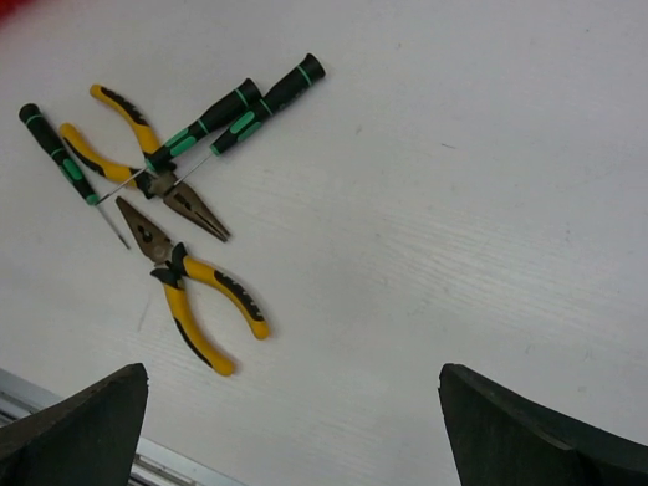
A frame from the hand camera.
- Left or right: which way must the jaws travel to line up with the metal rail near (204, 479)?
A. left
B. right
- A.
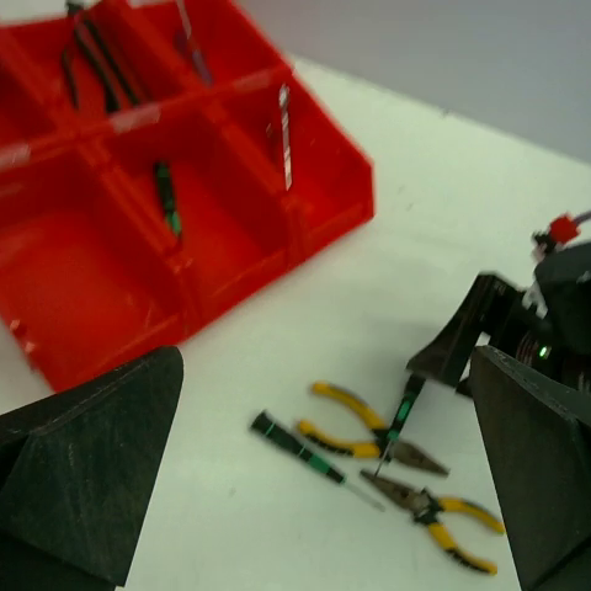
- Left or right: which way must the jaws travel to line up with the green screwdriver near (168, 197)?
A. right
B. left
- B.
